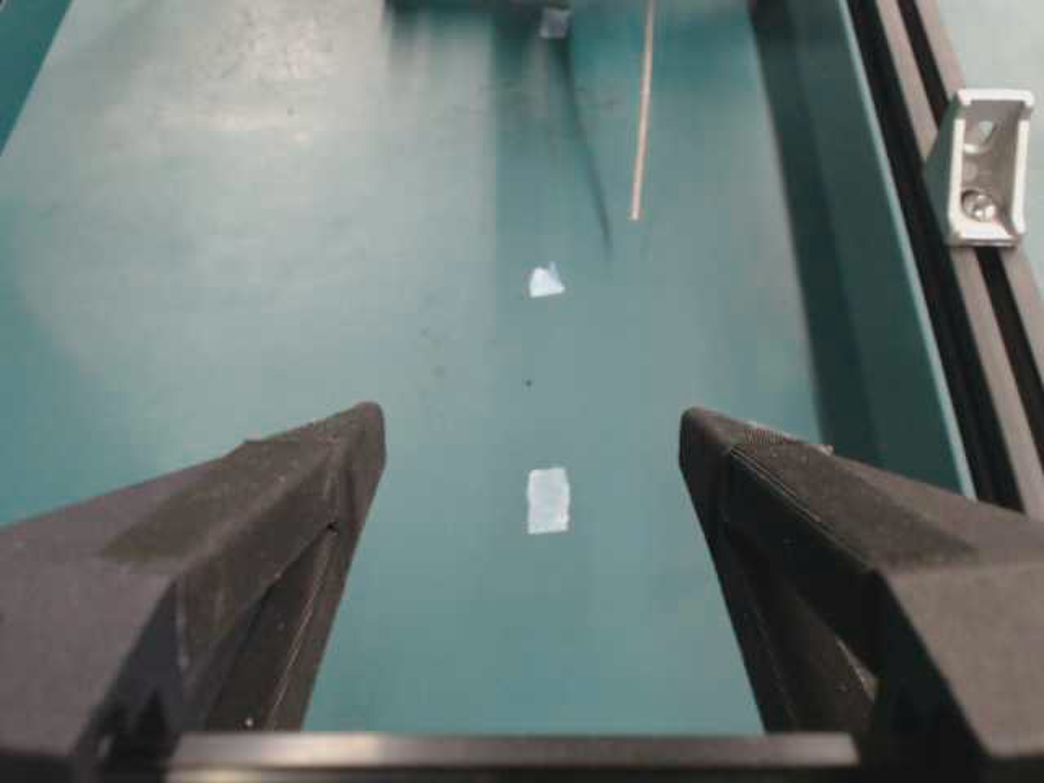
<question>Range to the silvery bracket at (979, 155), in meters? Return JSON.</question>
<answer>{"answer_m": 0.267}</answer>
